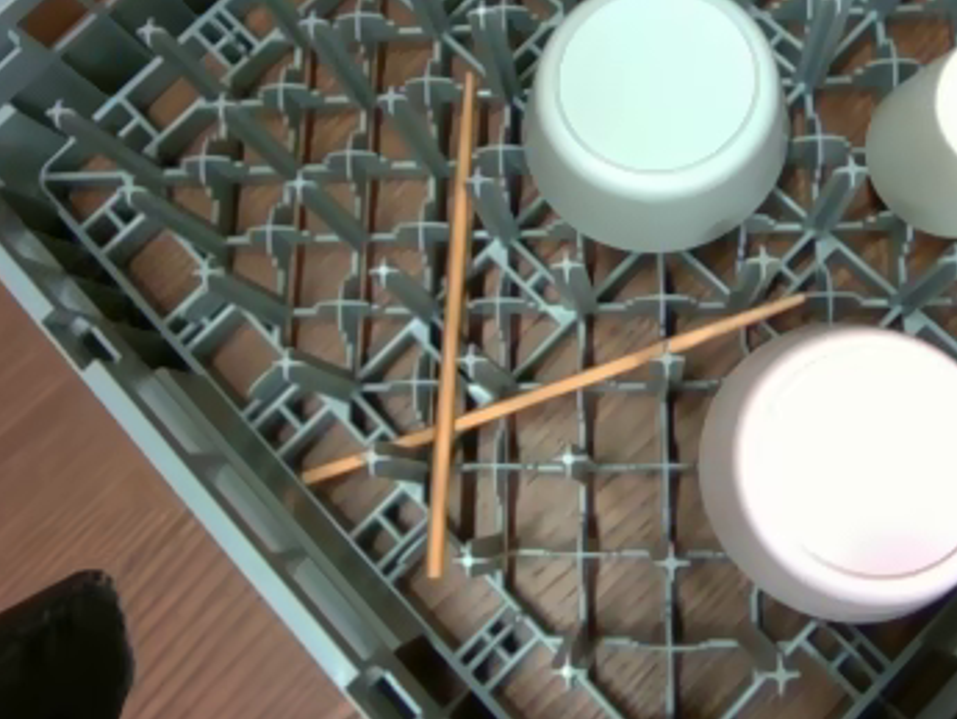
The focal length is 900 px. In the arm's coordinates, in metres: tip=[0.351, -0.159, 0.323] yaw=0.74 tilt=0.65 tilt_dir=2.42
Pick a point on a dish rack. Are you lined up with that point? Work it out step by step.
Dish rack: pixel (167, 129)
Where the gripper would land if lowered straight down: (613, 524)
Offset right in the picture ≈ -0.229 m
Offset up in the picture ≈ 0.197 m
Picture right, in the arm's axes = (cos(yaw), sin(yaw)) = (cos(0.74), sin(0.74)) = (0.738, 0.674)
Picture up, in the arm's axes = (-sin(yaw), cos(yaw)) = (-0.674, 0.738)
Move = offset right × picture right + offset up × picture up = -0.229 × (0.738, 0.674) + 0.197 × (-0.674, 0.738) = (-0.302, -0.009) m
Target = tip + move = (0.351, -0.159) + (-0.302, -0.009) = (0.049, -0.168) m
Length of the move = √((-0.302)² + (-0.009)²) = 0.302 m
Lined up (within 0.02 m)? 0.302 ≥ 0.02, so no
